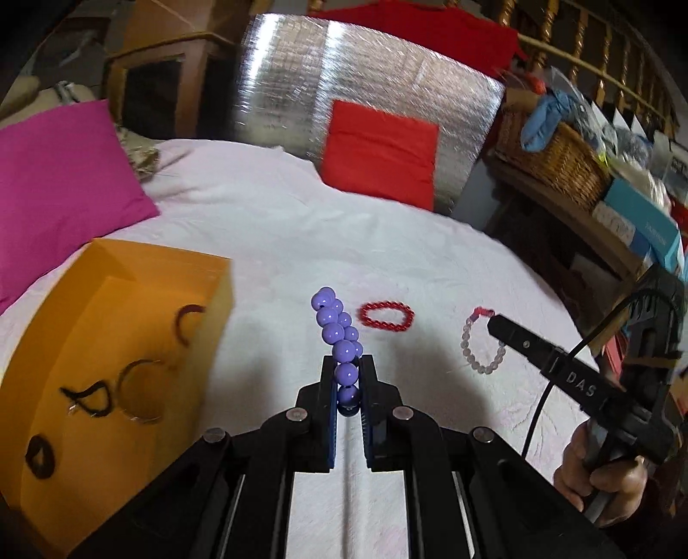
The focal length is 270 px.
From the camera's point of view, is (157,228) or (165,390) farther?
(157,228)

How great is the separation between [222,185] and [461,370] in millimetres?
562

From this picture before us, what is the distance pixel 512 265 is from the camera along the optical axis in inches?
24.08

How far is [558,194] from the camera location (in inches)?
21.12

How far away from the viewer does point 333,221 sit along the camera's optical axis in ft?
1.620

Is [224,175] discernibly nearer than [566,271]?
Yes

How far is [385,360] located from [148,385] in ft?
0.775

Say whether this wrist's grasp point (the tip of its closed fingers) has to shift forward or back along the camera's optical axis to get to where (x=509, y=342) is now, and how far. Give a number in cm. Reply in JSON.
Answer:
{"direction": "forward", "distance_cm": 3.4}

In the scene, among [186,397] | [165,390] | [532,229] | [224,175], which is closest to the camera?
[186,397]

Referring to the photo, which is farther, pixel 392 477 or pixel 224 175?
pixel 224 175

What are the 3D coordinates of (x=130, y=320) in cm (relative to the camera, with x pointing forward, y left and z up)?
(21.2, 22.6, -2.7)

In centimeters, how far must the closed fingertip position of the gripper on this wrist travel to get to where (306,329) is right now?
15.5

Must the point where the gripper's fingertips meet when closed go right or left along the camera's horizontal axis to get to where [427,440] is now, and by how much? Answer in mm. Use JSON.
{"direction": "right", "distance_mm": 24}

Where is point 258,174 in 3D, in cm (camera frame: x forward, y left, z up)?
(53.2, 19.3, 27.2)

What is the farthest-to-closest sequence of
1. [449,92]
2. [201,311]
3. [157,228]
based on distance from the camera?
[449,92] > [157,228] > [201,311]

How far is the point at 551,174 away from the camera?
544mm

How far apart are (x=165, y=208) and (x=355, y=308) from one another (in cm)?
43.8

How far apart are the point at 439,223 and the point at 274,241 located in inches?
18.69

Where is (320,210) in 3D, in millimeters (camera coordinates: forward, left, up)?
(532, 48, 177)

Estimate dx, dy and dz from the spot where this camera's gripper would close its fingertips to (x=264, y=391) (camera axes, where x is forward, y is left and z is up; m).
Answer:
(0.083, 0.069, -0.050)

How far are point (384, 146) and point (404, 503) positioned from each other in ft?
2.995

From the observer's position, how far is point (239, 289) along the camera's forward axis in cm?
29.9

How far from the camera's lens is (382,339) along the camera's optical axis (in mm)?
293

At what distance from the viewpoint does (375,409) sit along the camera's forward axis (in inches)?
3.17

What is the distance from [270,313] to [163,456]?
0.193m

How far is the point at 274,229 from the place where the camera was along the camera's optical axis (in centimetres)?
42.4

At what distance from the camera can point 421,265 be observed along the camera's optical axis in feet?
1.467
